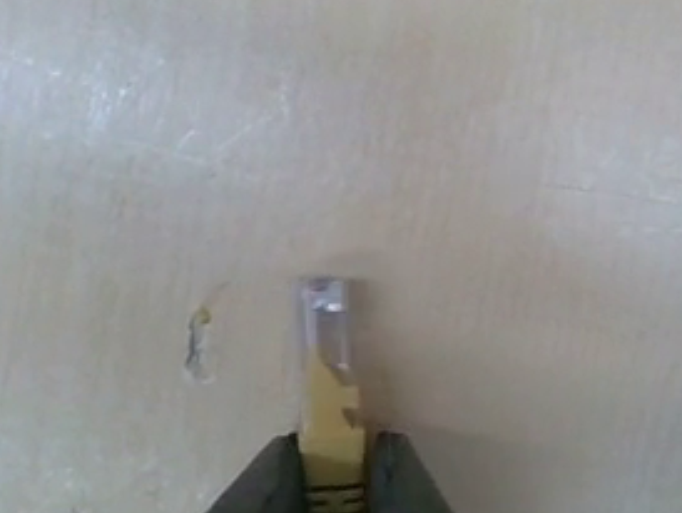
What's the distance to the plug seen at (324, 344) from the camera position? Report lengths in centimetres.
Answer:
about 14.7 centimetres
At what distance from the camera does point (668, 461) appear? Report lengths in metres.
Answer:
about 0.148 metres
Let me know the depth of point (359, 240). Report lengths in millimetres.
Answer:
about 149 millimetres
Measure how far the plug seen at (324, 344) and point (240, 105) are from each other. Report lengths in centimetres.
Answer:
about 3.8 centimetres
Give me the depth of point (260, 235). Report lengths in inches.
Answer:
about 5.9 inches
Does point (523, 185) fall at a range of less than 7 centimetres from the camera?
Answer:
no
